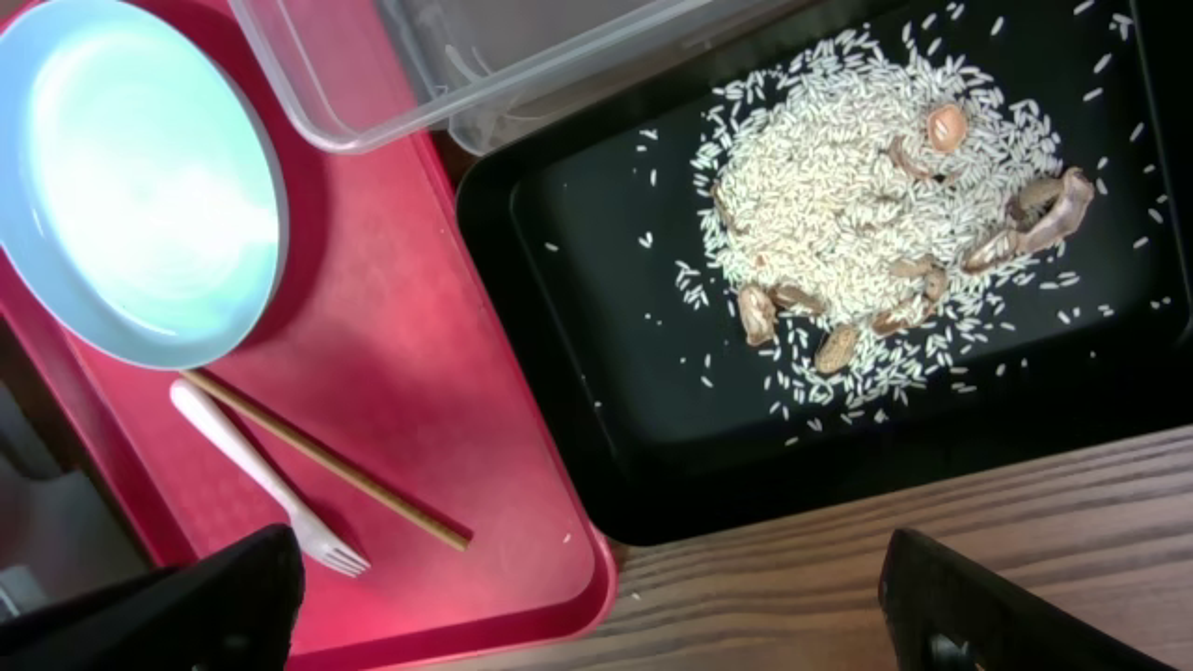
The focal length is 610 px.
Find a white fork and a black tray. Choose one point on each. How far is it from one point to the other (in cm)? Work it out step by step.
White fork: pixel (321, 543), depth ≈ 35.6 cm
Black tray: pixel (685, 468), depth ≈ 30.2 cm
Offset across the image ≈ 21.4 cm
Depth offset = 35.6 - 30.2 = 5.4 cm
Distance = √(offset across the image² + depth offset²) = √(21.4² + 5.4²) = 22.1 cm
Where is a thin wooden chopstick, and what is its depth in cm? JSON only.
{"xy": [200, 381], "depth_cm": 34.5}
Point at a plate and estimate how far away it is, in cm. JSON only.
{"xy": [142, 194], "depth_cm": 32.0}
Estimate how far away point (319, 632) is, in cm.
39.4
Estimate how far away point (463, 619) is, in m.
0.36
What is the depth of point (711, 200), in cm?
26.1
